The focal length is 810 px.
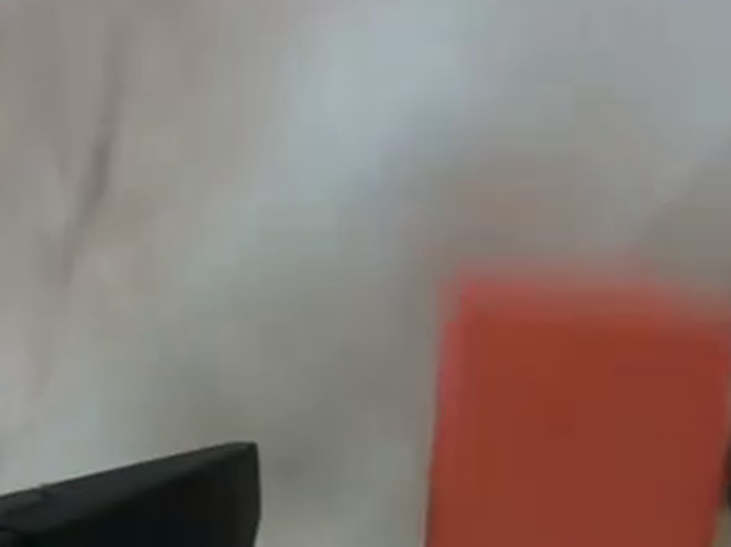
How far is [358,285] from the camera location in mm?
114

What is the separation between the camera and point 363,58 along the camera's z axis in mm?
111

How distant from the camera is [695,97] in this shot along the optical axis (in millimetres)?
105

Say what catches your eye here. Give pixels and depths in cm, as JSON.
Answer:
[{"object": "red cube", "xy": [581, 461], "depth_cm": 9.2}]

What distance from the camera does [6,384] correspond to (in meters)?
0.12

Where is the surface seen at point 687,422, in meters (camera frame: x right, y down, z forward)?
(0.038, 0.017, 0.091)

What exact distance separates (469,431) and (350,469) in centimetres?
3.0

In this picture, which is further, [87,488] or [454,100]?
[454,100]

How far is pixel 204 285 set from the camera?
11.7cm

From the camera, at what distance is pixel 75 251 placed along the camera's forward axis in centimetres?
11.9

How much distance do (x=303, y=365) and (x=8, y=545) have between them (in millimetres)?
58

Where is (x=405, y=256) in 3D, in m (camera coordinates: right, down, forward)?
(0.006, -0.002, 0.113)

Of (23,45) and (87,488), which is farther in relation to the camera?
(23,45)

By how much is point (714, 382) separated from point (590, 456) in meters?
0.02

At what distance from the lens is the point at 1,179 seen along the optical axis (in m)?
0.12

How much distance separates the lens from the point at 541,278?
0.361 feet

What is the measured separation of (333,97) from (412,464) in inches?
2.09
